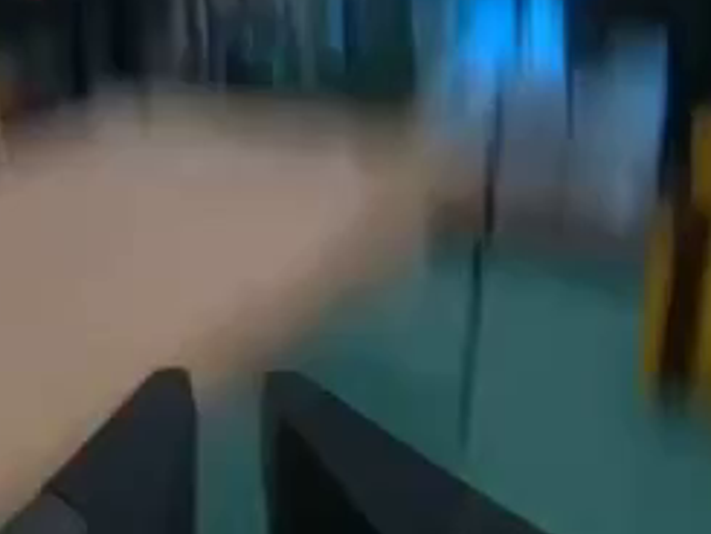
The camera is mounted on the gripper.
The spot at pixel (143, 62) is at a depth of 3821 mm.
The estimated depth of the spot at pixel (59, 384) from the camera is 214 mm.
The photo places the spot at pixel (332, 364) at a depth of 566 mm.
